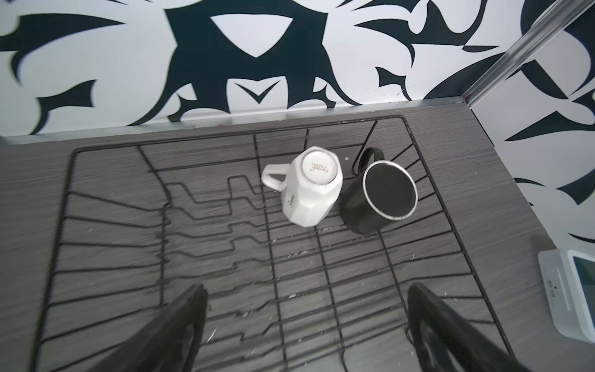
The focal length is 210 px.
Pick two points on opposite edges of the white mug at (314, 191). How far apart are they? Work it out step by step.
Actual size ≈ 8.5 cm
Opposite edges: (293, 160), (328, 211)
Size in the image = sqrt((328 - 293)^2 + (211 - 160)^2) = 62 px
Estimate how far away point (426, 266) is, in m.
0.372
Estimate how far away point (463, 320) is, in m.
0.067
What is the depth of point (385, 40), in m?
0.395
